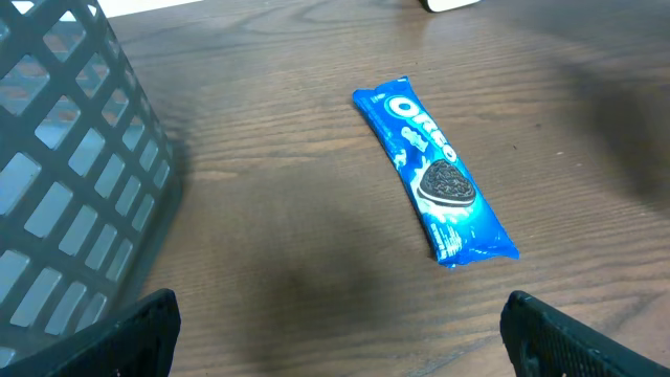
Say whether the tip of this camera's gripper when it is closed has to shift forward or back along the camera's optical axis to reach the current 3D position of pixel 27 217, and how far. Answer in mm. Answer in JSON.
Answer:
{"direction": "forward", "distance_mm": 54}

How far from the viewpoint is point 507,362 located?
21.7 cm

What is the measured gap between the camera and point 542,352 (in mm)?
77

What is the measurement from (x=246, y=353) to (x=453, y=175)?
0.198 metres

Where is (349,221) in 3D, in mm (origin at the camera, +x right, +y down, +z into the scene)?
(10, 27, 282)

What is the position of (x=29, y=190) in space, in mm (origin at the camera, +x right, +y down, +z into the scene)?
(-137, 0, 150)

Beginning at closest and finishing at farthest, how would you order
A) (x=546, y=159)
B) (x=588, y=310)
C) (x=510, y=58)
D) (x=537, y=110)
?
(x=588, y=310) < (x=546, y=159) < (x=537, y=110) < (x=510, y=58)

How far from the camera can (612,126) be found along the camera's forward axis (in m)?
0.317

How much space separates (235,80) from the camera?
1.293ft

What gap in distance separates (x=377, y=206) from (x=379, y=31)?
0.834ft

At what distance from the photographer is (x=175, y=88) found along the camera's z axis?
0.393 meters

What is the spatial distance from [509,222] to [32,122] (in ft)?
0.995

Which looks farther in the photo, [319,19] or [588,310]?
[319,19]

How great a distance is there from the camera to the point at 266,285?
25.7 cm

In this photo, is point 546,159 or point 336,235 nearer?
point 336,235

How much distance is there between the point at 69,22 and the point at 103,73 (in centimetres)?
3.0

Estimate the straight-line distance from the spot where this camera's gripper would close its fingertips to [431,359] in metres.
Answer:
0.161

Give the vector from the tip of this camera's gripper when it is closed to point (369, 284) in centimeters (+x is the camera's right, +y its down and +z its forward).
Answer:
(2.4, 3.7, 15.7)

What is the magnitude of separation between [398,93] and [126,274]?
0.871 ft

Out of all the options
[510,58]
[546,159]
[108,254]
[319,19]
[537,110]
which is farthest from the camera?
[319,19]

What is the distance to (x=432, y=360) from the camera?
0.725 feet

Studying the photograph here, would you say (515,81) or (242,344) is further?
(515,81)

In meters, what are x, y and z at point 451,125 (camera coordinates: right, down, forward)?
(0.111, -0.062, 0.331)

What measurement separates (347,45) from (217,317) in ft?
1.090

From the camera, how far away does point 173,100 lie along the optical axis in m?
0.382

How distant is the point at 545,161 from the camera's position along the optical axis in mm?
300

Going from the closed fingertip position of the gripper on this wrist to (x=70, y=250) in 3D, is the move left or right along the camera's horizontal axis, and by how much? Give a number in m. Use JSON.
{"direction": "left", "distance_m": 0.140}
